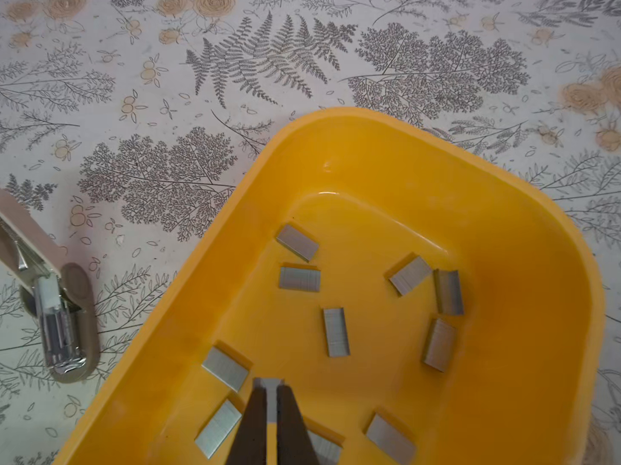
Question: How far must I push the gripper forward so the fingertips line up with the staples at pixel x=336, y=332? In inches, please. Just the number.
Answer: 2.8

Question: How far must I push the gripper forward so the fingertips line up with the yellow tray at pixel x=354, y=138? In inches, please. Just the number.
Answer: 4.3

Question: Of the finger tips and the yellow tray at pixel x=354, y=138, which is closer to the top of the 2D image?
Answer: the yellow tray at pixel x=354, y=138

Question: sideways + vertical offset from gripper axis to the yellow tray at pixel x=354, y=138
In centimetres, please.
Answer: 5.0 right, then 6.2 up

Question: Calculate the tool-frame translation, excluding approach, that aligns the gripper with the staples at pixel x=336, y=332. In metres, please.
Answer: 0.042 right, then 0.040 down

